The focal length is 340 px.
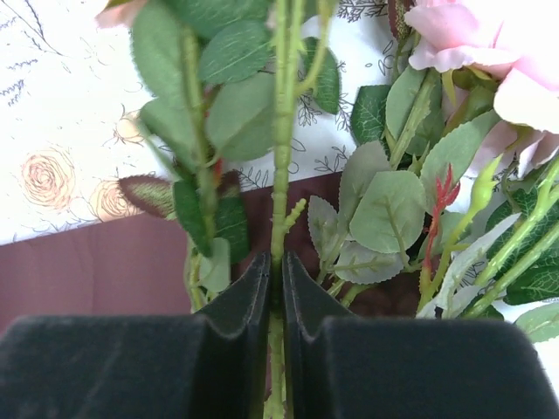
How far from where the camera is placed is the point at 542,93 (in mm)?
103

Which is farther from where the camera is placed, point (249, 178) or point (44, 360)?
point (249, 178)

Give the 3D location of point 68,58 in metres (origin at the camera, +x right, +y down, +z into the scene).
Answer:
(-0.108, -0.079, 0.173)

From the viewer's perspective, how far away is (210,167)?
0.485 ft

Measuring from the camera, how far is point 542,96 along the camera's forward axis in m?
0.103

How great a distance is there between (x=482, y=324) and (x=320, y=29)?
149mm

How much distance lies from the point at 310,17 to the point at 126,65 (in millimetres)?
93

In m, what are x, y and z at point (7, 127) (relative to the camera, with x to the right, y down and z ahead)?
(-0.144, -0.045, 0.179)

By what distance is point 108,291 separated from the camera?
0.586 ft

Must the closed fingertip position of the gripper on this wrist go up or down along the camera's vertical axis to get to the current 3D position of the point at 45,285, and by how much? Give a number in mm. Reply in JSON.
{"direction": "down", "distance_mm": 19}

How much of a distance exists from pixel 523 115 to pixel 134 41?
5.69 inches

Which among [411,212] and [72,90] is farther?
[72,90]

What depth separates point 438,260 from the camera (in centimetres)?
13.0

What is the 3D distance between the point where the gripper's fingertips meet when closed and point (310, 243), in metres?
0.025

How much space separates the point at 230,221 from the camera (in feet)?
0.514

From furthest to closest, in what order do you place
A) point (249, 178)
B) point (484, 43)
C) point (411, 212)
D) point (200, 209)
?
point (249, 178)
point (200, 209)
point (411, 212)
point (484, 43)

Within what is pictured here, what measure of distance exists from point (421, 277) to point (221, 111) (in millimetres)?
102

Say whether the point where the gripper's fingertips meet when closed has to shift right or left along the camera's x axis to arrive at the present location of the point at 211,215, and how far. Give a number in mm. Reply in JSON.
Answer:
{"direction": "left", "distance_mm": 28}

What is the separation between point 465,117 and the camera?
0.131 metres

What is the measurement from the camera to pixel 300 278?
0.355 ft

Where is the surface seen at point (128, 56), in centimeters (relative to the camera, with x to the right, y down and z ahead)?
(-7.5, -7.9, 17.0)

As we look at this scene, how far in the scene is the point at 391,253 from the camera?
0.433 ft

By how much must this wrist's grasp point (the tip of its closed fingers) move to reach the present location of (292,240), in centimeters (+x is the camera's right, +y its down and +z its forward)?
(0.7, -0.6, 1.9)

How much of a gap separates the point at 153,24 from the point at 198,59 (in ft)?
0.074

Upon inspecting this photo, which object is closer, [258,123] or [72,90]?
[258,123]

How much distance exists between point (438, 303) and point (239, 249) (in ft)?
0.283

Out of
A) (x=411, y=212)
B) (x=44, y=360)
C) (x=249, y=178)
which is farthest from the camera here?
(x=249, y=178)
